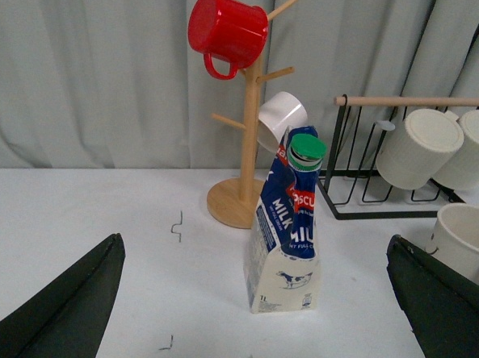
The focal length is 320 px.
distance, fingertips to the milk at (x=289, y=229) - 22.0 cm
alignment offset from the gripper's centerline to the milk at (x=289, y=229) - right: 5.8 cm; down: 13.6 cm
